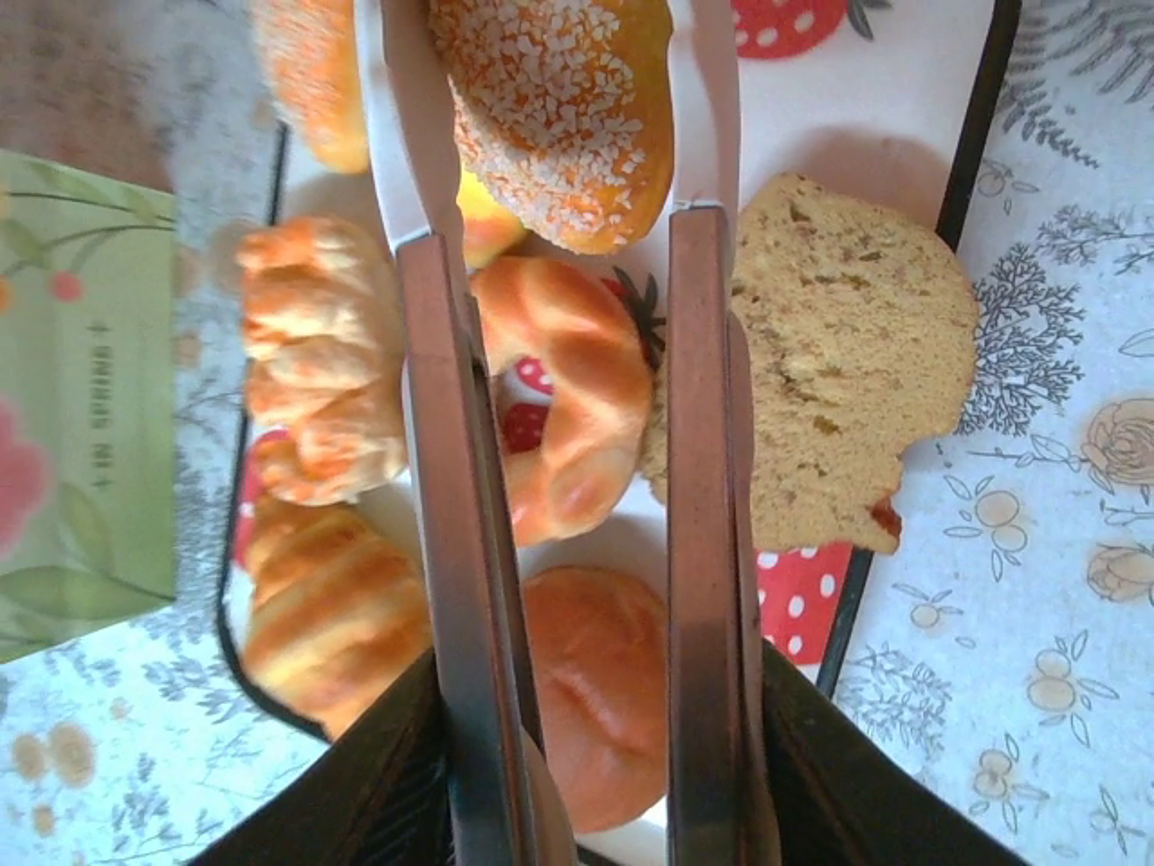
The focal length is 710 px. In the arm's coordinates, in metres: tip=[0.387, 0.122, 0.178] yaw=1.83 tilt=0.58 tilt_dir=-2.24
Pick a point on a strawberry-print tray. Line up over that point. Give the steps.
Strawberry-print tray: pixel (868, 94)
Going straight down, the gripper lands at: (594, 674)
Error right in the picture ≈ 0.038 m
Error up in the picture ≈ 0.141 m
Picture right, in the arm's axes = (cos(yaw), sin(yaw)) = (cos(1.83), sin(1.83)) = (-0.256, 0.967)
Picture up, in the arm's axes = (-sin(yaw), cos(yaw)) = (-0.967, -0.256)
Move = error right × picture right + error up × picture up = 0.038 × (-0.256, 0.967) + 0.141 × (-0.967, -0.256) = (-0.146, 0.001) m
Goal = tip + move = (0.387, 0.122) + (-0.146, 0.001) = (0.241, 0.123) m
Distance to move = √((-0.146)² + 0.001²) = 0.146 m
Lined up before the move (within 0.02 m)? 0.146 ≥ 0.02, so no
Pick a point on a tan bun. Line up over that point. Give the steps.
Tan bun: pixel (595, 621)
Going straight down, the gripper lands at: (594, 674)
Error right in the picture ≈ -0.047 m
Error up in the picture ≈ -0.030 m, ignoring height (the point only appears above the landing spot because of the viewpoint)
Picture right, in the arm's axes = (cos(yaw), sin(yaw)) = (cos(1.83), sin(1.83)) = (-0.256, 0.967)
Picture up, in the arm's axes = (-sin(yaw), cos(yaw)) = (-0.967, -0.256)
Move = error right × picture right + error up × picture up = -0.047 × (-0.256, 0.967) + (-0.030) × (-0.967, -0.256) = (0.041, -0.038) m
Goal = tip + move = (0.387, 0.122) + (0.041, -0.038) = (0.428, 0.084) m
Distance to move = √(0.041² + (-0.038)²) = 0.056 m
Lined up before the move (within 0.02 m)? 0.056 ≥ 0.02, so no
